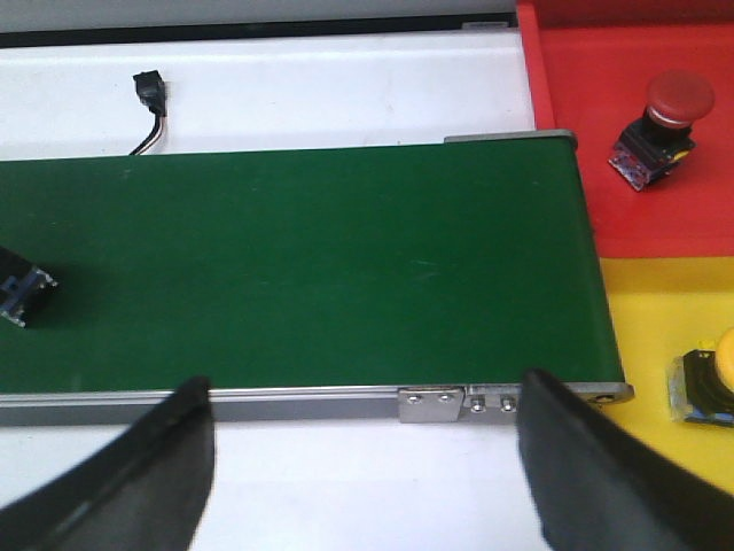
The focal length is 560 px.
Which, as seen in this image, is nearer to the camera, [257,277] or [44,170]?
[257,277]

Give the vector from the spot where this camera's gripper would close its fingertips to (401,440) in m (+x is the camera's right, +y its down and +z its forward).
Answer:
(0.020, 0.073, 0.216)

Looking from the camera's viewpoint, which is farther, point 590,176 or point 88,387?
point 590,176

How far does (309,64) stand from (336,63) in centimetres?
2.3

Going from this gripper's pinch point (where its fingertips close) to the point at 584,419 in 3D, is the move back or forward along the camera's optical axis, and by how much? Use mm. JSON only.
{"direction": "back", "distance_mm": 25}

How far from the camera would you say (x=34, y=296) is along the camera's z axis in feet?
0.988

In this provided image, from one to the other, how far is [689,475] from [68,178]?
36.2 centimetres

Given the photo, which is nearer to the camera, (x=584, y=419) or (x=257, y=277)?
(x=584, y=419)

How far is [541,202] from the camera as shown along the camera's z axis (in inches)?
12.63

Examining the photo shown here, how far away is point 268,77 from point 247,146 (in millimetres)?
73

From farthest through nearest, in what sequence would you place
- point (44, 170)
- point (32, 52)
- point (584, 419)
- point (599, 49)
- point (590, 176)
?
point (32, 52)
point (599, 49)
point (590, 176)
point (44, 170)
point (584, 419)

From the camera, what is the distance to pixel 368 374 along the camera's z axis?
282 millimetres

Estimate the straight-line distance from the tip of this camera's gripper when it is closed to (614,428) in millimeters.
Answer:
46

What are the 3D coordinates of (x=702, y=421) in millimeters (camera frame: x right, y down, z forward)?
(185, 87, 311)

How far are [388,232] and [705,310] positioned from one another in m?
0.207

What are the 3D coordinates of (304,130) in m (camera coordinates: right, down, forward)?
(-0.046, -0.104, 0.445)

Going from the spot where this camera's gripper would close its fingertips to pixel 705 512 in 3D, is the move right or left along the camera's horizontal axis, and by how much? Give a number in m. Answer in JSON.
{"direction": "right", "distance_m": 0.037}

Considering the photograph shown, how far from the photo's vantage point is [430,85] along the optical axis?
45.8 centimetres

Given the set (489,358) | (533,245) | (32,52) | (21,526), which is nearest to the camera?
(21,526)

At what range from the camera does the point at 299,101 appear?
0.459 m

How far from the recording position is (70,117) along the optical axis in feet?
1.533

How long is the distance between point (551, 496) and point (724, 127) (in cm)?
41.5

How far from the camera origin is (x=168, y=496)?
0.301ft

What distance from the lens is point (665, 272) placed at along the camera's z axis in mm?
349

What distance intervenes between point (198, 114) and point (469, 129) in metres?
0.217

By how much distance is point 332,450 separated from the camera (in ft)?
1.092

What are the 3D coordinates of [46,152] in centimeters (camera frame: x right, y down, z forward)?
(-25.0, -8.7, 45.1)
